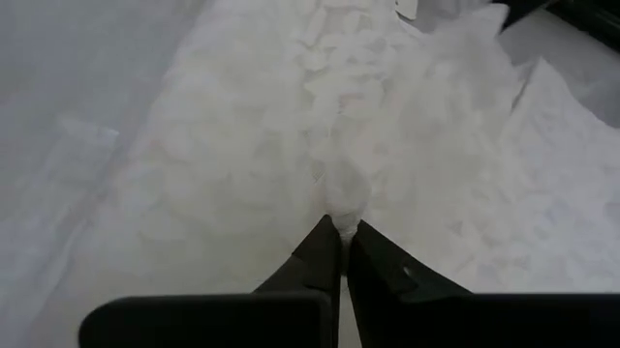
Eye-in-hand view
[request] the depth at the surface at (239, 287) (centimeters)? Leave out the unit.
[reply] 11.7
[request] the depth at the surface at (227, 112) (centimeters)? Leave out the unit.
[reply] 13.7
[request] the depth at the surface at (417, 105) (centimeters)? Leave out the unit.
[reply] 18.1
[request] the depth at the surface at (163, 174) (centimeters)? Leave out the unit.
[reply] 11.9
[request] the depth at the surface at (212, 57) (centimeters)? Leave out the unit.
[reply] 14.4
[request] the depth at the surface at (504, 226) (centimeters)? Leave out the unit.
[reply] 17.3
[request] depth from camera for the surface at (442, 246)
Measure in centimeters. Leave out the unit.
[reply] 15.4
